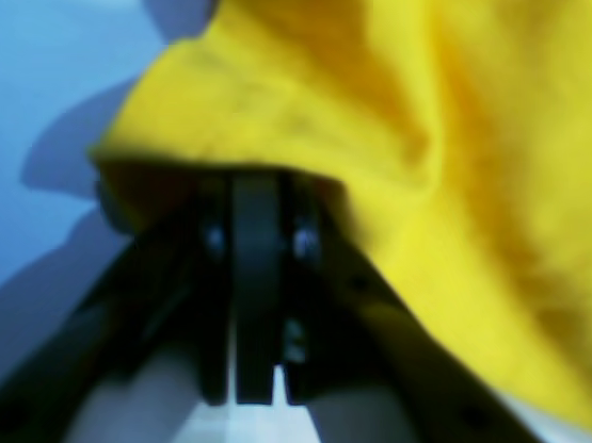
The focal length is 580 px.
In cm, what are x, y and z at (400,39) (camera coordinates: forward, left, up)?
(11.9, -2.1, 3.7)

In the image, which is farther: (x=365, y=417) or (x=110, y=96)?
(x=110, y=96)

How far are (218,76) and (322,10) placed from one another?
26mm

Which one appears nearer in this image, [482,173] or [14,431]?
[14,431]

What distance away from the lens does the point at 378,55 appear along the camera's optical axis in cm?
11.8

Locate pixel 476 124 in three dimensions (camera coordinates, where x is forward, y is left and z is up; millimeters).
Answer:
(135, -40, 22)

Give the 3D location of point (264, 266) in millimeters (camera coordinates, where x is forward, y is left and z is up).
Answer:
(96, 6, -8)

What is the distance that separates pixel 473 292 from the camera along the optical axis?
5.36 inches

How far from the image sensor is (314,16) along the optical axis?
118 mm

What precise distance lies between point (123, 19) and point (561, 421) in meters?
0.135

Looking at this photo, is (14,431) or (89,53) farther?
(89,53)

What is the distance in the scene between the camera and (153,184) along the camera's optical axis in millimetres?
112

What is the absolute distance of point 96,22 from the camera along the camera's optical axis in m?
0.114

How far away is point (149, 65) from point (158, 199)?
0.026m

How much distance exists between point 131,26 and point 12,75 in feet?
0.084

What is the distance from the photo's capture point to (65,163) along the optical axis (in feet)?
0.365

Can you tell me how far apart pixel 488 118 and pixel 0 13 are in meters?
0.105

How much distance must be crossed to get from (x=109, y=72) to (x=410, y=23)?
0.062 m

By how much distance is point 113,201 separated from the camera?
11.2 cm

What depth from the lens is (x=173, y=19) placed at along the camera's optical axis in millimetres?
118

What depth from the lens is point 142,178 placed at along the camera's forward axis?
0.365 feet
